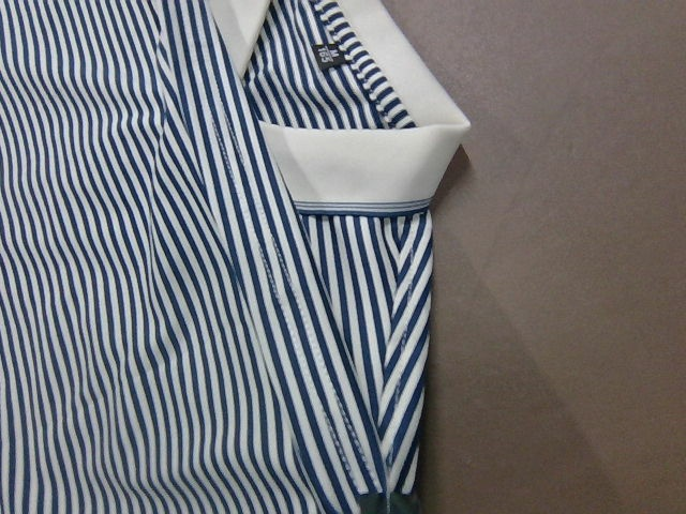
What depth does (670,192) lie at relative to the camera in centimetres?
21.1

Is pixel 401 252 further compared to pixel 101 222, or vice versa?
pixel 101 222

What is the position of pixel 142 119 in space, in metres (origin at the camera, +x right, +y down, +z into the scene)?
(-0.112, -0.075, 0.273)

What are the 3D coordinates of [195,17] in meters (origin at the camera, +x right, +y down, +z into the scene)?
(-0.078, -0.125, 0.260)

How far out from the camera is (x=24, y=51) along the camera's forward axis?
29.6cm

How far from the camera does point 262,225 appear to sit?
23.2 centimetres

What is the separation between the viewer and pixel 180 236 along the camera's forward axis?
0.856 ft

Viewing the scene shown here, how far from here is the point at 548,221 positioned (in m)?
0.221

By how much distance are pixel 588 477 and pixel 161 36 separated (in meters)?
0.302

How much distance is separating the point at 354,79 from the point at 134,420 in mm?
210

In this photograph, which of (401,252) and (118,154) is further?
(118,154)

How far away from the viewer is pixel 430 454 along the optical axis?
8.67 inches

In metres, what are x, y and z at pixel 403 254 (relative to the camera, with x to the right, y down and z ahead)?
(0.028, -0.001, 0.234)

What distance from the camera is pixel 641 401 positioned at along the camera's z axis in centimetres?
20.4

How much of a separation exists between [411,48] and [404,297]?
0.122 meters

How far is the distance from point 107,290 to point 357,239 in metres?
0.143

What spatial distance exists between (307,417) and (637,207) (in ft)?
0.561

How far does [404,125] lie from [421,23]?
0.184ft

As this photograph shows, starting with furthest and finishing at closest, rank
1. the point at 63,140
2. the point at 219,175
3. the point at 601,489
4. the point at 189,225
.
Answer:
1. the point at 63,140
2. the point at 189,225
3. the point at 219,175
4. the point at 601,489

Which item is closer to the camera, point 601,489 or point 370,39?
point 601,489

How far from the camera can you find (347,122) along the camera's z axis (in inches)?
9.72

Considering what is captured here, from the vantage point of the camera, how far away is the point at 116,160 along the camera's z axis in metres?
0.274

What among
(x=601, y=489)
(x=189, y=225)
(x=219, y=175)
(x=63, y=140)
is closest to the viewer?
(x=601, y=489)
